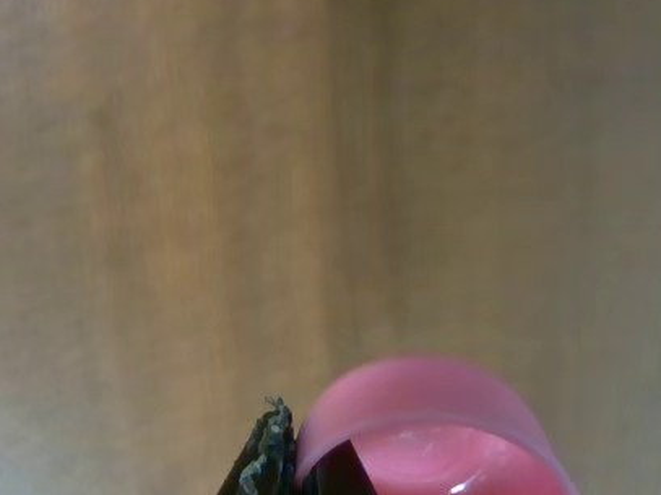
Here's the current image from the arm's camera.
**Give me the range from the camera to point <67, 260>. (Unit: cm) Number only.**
20.3

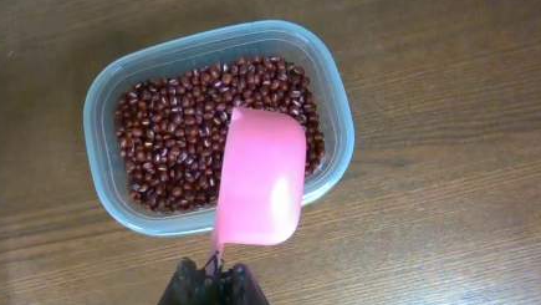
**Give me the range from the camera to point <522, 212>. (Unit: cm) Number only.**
32.2

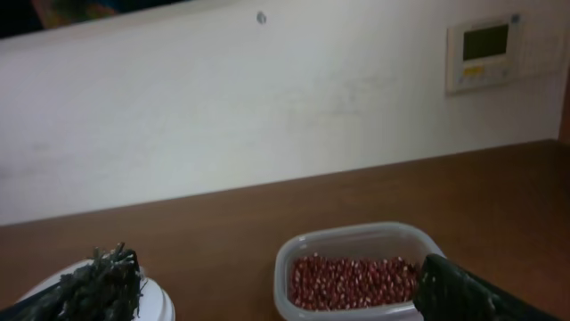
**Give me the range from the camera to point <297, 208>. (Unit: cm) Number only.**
53.7

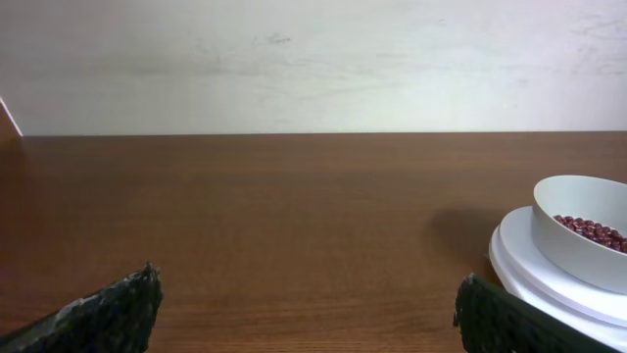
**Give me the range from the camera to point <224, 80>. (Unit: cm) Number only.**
58.2

